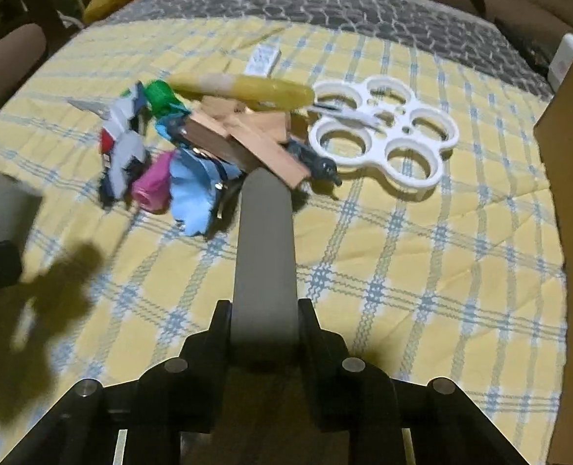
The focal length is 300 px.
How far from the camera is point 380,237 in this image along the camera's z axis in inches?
6.35

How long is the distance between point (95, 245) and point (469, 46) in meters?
0.473

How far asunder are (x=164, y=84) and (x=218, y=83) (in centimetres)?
5.4

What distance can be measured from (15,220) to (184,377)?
9.4cm

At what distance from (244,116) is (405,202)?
108mm

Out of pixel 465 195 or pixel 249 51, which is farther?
pixel 249 51

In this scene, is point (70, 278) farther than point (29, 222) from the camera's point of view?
Yes

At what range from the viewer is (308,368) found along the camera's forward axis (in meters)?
0.085

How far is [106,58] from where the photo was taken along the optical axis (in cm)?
28.4

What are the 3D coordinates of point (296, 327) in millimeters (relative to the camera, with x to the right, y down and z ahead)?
(4, 33, 101)

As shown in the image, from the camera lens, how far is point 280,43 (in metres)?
0.269

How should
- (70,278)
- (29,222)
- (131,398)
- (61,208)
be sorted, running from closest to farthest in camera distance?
(131,398)
(29,222)
(70,278)
(61,208)

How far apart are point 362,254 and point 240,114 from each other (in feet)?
0.343

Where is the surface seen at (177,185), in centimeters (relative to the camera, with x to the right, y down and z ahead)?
(-6.2, -2.7, 16.4)

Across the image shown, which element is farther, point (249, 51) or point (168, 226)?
point (249, 51)

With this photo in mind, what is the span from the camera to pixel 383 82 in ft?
0.718

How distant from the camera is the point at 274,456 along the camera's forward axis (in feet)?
0.357

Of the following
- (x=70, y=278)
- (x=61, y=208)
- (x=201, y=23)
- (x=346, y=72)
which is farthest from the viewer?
(x=201, y=23)

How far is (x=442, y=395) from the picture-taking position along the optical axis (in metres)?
0.064

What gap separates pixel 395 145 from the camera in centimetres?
18.1

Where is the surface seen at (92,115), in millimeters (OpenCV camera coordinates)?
(-178, -110, 223)

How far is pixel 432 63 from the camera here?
25.8 cm

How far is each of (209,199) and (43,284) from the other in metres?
0.123
